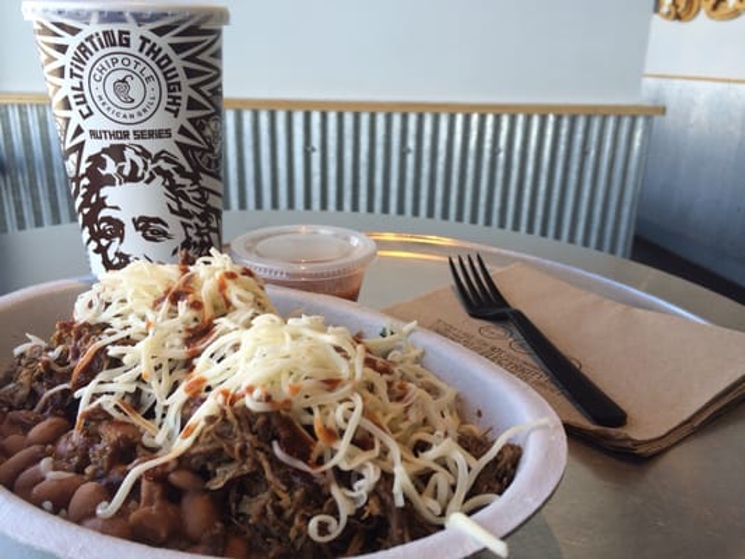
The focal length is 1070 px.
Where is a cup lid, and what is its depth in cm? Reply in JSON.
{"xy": [304, 252], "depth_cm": 51.8}
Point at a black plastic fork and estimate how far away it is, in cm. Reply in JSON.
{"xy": [543, 347], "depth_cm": 47.2}
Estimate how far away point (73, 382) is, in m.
0.39
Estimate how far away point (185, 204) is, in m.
0.50
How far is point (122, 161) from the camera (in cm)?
48.4
